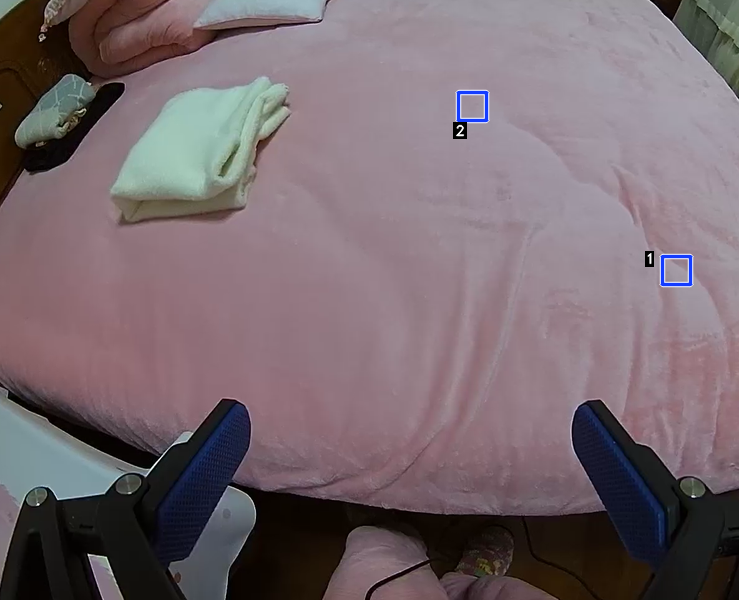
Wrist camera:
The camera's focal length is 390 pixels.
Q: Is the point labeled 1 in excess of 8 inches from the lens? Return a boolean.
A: true
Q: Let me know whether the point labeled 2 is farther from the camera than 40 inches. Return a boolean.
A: false
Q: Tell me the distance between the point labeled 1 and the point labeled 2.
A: 16.4 inches
